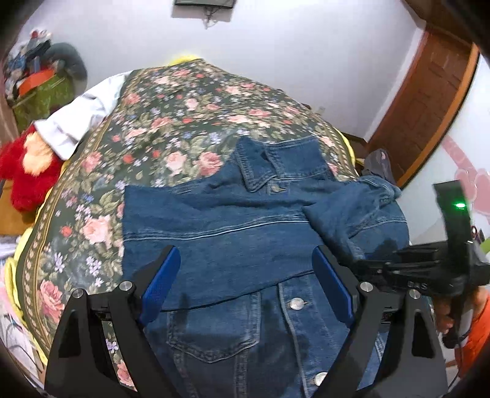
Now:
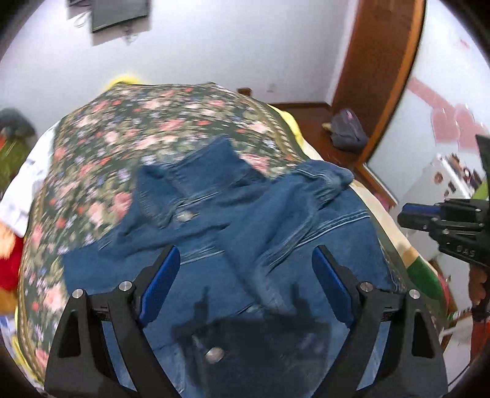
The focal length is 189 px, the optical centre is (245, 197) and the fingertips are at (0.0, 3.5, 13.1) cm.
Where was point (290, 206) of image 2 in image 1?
[360, 201]
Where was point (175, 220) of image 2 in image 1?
[267, 189]
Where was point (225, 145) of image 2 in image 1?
[315, 144]
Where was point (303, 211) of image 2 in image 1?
[368, 206]
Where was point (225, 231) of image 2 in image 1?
[313, 207]
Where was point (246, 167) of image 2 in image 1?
[326, 167]
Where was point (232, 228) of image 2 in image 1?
[320, 205]
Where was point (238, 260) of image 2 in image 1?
[327, 227]
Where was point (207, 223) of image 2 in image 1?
[297, 198]
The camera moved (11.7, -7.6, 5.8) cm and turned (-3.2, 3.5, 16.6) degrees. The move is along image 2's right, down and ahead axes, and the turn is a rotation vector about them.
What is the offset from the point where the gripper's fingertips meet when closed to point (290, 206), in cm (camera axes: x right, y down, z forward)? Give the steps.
Match in image 1: (360, 201)
Lens distortion: too large to triangulate
Depth ≈ 23.1 cm
Right of the camera = (x - centre x) · depth / focal length = (290 - 245) · 23.1 / 189 = 5.5 cm
Down from the camera = (y - centre y) · depth / focal length = (206 - 197) · 23.1 / 189 = 1.1 cm
From the fingertips = (right, down, depth) - fingertips = (5.5, 1.1, 23.1) - (0.0, 3.5, 13.1) = (5.5, -2.4, 10.0) cm
Would closing now pinch that exact spot? no
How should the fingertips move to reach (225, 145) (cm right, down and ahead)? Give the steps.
Match in image 1: (315, 144)
Lens distortion: too large to triangulate
Depth ≈ 30.6 cm
Right of the camera ≈ -3.4 cm
Down from the camera ≈ -8.5 cm
From the fingertips = (right, down, depth) - fingertips = (-3.4, -8.5, 30.6) - (0.0, 3.5, 13.1) = (-3.4, -12.0, 17.5) cm
Would closing now pinch that exact spot? no
